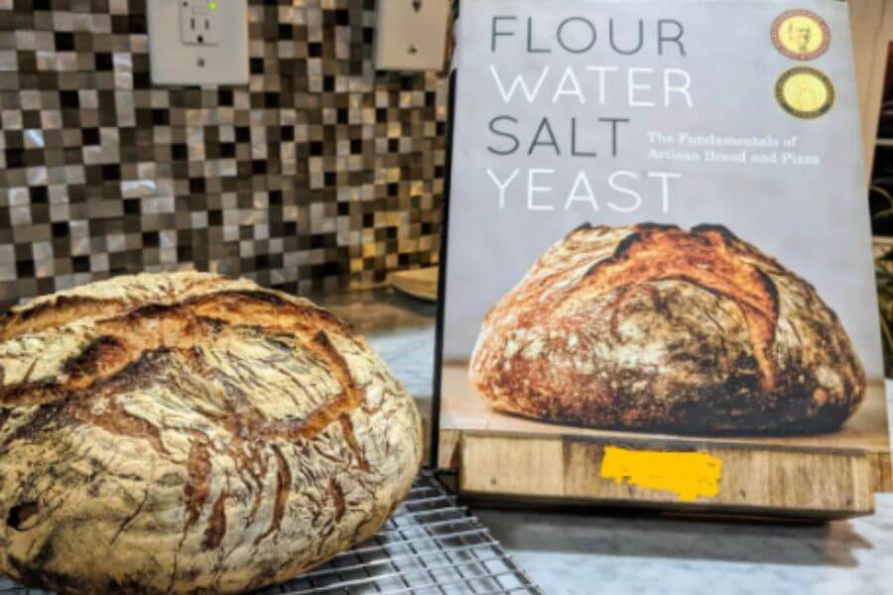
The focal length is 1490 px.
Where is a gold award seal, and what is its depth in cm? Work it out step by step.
Location: (801, 34)
Endpoints: (772, 28), (829, 41)
Apparent size = sqrt((829 - 772)**2 + (41 - 28)**2) = 58 px
Actual size ~ 2.9 cm
Distance from the camera = focal length * actual size / apparent size = 1490 * 2.9 / 58 = 74.5 cm
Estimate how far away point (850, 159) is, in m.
0.721
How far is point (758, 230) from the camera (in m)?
0.715
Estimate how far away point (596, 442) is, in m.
0.690
